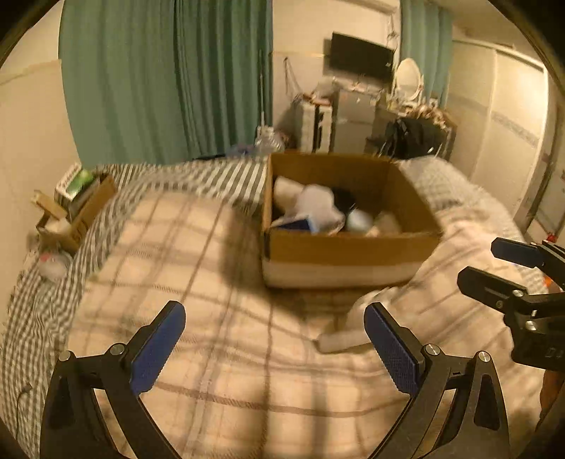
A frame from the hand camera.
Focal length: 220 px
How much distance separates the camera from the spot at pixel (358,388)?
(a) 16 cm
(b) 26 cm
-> a
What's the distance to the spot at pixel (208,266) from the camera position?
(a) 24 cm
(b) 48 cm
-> a
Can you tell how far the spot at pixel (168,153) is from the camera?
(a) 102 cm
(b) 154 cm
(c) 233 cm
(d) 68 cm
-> b
